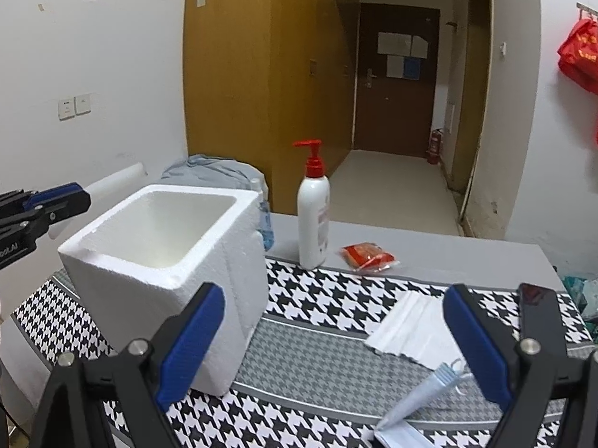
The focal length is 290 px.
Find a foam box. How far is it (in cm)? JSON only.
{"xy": [135, 266], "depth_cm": 18.6}
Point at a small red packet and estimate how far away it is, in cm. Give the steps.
Location: (365, 258)
Edge pixels: (344, 257), (395, 257)
Size in pixels = 395 - 344 = 51 px
Real size: about 8.2 cm
Distance from the camera = focal length * real size / size in pixels = 290 * 8.2 / 51 = 46.6 cm
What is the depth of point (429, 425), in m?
0.218
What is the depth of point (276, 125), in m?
1.536
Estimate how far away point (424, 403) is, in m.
0.200
